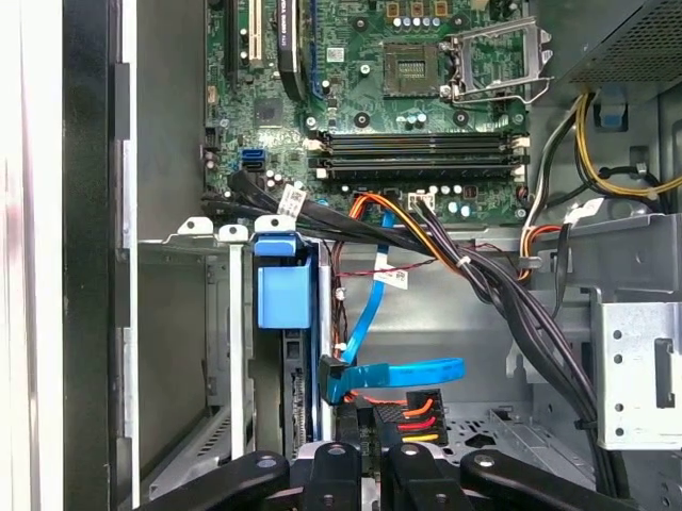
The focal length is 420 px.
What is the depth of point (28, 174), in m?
0.35
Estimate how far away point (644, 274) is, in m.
0.20
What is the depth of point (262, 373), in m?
0.18
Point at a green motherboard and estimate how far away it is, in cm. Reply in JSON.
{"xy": [375, 68], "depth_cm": 32.4}
